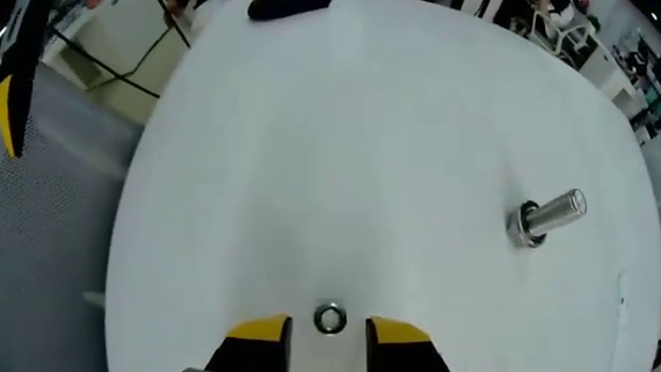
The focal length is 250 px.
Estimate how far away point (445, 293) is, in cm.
13.3
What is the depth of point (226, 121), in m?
0.179
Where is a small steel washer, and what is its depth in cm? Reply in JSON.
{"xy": [329, 319], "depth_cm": 13.1}
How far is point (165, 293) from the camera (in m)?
0.137
